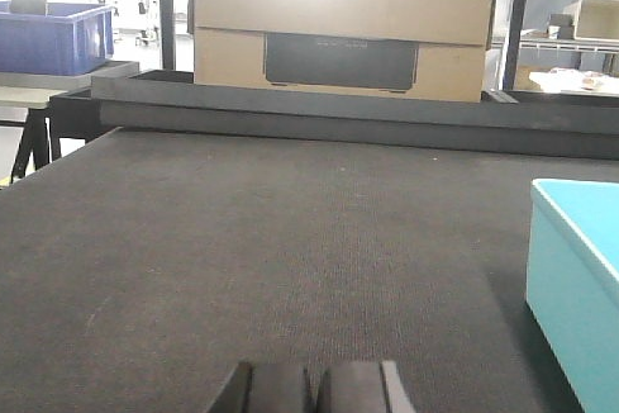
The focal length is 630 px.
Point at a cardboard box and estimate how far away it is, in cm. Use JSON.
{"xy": [343, 18], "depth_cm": 93.0}
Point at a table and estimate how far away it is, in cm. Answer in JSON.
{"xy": [4, 95], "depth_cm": 131.1}
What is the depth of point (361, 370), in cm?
10.1
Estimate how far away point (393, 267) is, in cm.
55.3
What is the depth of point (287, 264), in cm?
55.1
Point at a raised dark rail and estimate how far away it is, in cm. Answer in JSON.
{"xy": [394, 119], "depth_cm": 94.8}
